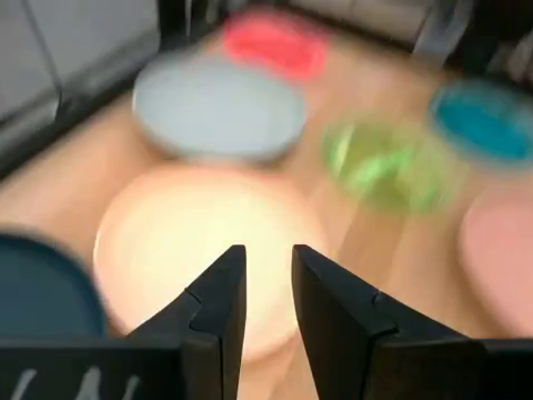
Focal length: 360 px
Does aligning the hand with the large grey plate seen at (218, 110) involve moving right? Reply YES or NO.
NO
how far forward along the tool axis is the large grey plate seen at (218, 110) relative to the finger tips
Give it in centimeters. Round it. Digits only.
33
